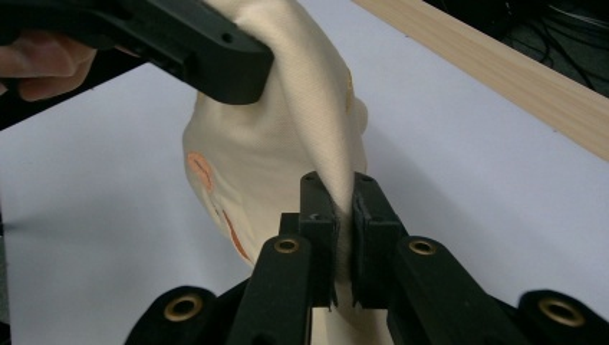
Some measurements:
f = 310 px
The point at (82, 184) is less than 80 cm from camera, true? Yes or no?
yes
I want to know how far the point at (510, 201) is from the camera.
26.5 cm
is the point at (447, 112) more distant from the lens than the point at (552, 38)
Yes or no?
no
What's the distance to the point at (398, 199) from the camera position?
28.0 cm
the depth at the point at (599, 140)?
30.8 cm
In this picture, how far from the camera is the point at (200, 59)?
8.2 cm
What's the 3D distance the point at (510, 201) to the point at (552, 38)?
143.5 cm
